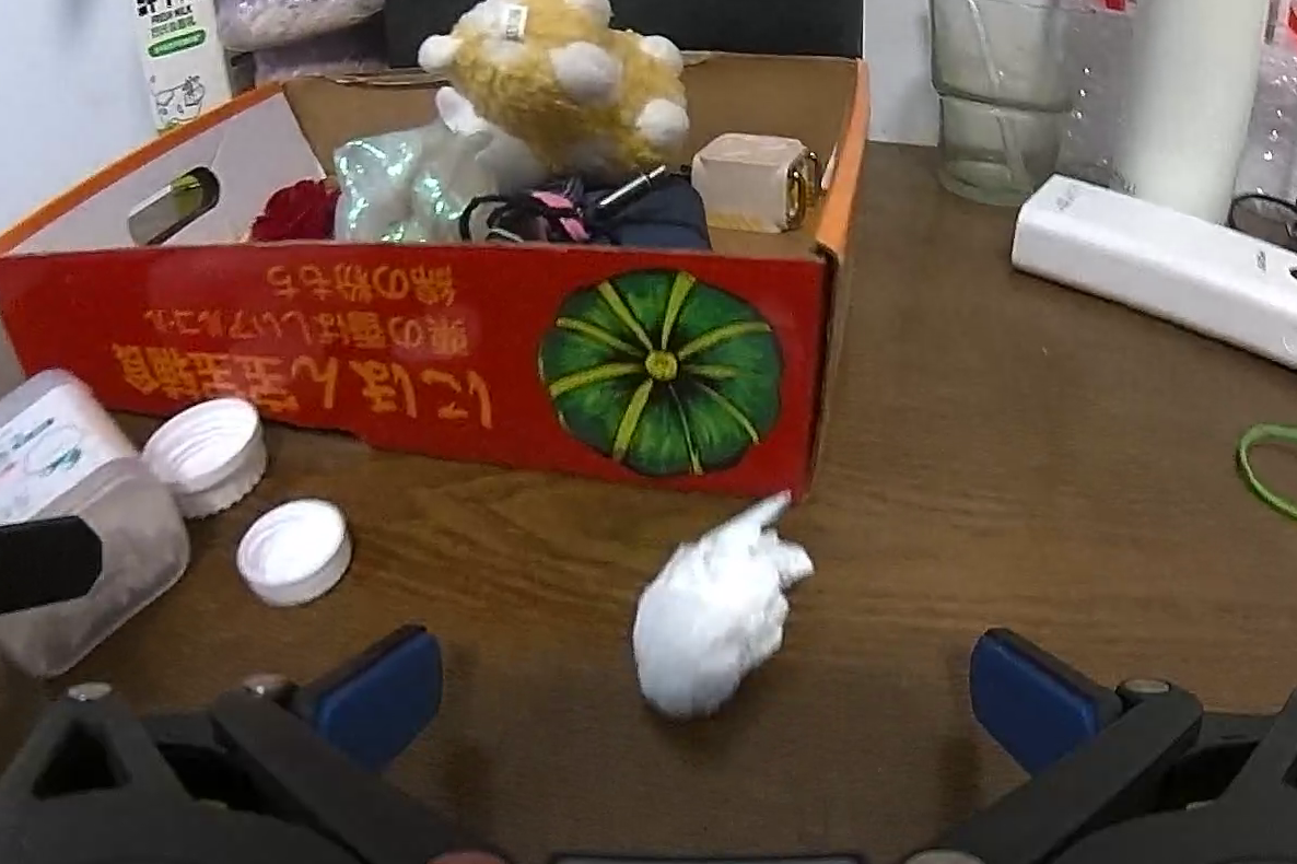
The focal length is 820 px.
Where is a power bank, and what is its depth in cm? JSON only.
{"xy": [1179, 288], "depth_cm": 28.0}
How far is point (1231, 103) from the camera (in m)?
0.291
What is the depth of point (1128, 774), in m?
0.068
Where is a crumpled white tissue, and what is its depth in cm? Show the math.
Location: (714, 616)
Edges: (640, 689), (786, 540)
Size in the image = sqrt((786 - 640)^2 + (689 - 540)^2) = 209 px
Real size: about 4.3 cm
Depth = focal length * real size / size in the image = 820 * 4.3 / 209 = 16.9 cm
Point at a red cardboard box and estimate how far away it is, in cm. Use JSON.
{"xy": [381, 353], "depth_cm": 20.4}
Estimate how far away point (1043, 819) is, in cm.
6.3
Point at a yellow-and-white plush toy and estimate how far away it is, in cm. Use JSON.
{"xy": [556, 91], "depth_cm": 23.9}
